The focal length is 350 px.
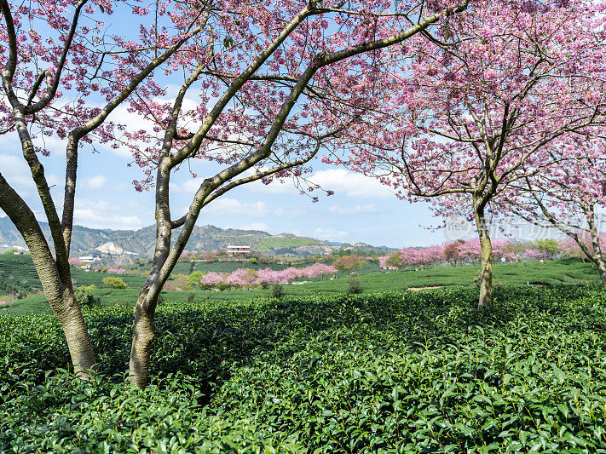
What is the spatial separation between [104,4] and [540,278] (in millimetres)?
27490

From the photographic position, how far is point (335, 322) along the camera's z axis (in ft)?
21.8

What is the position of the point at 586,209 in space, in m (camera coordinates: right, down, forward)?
(10.31, -0.62, 13.06)

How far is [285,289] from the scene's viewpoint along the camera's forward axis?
2079 centimetres

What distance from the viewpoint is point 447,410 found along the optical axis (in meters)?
2.88

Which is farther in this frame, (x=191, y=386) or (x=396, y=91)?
(x=396, y=91)

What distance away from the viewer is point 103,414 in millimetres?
2831

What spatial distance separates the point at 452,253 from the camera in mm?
42517

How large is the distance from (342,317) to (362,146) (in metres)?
4.49

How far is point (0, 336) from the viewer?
20.5ft

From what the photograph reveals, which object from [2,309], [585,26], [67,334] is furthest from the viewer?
[2,309]

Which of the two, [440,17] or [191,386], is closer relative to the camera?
[191,386]

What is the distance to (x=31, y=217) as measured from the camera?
4299 mm

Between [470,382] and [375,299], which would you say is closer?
[470,382]

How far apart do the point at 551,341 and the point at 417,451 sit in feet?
10.8

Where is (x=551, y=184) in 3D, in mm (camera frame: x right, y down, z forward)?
(8090, -1391, 11695)

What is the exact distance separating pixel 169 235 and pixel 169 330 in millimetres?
2285

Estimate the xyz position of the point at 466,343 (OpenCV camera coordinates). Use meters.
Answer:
(2.14, 1.53, 4.67)

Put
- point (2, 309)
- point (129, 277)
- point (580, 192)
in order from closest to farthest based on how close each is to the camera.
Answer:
point (580, 192) → point (2, 309) → point (129, 277)

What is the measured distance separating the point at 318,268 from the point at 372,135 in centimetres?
3438

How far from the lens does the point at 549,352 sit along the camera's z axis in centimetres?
392

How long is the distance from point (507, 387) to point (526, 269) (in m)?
31.6

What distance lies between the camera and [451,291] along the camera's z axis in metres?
12.6
